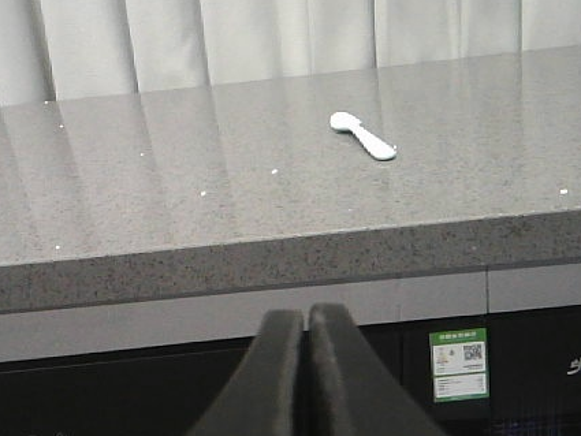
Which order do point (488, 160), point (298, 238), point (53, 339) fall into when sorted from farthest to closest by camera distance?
point (488, 160), point (53, 339), point (298, 238)

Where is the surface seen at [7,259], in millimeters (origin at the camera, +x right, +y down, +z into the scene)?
(-216, 31, 529)

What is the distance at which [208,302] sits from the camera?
1.756 feet

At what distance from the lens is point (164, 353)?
554 mm

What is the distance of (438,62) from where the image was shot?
3.481 ft

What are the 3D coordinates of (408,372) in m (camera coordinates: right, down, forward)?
(0.095, 0.125, 0.559)

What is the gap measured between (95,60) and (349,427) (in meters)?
1.10

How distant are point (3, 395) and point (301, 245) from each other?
0.905ft

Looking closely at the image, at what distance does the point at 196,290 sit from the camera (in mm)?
523

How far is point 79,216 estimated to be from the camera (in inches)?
23.50

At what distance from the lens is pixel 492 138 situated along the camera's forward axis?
66.3 cm

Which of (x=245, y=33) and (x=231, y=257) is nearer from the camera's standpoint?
(x=231, y=257)

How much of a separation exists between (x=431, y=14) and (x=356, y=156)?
505 mm

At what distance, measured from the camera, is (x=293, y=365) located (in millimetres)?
98

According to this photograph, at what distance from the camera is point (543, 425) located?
578mm

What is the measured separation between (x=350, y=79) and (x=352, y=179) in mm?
446

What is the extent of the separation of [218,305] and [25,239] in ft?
0.55

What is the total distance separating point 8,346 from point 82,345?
0.06m

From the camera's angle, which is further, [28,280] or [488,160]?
[488,160]

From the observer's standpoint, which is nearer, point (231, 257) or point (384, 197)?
point (231, 257)

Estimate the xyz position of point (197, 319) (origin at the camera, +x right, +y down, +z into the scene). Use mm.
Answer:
(-73, 80, 542)

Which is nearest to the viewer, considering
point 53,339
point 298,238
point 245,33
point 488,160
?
point 298,238

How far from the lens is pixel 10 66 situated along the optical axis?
1.12 m
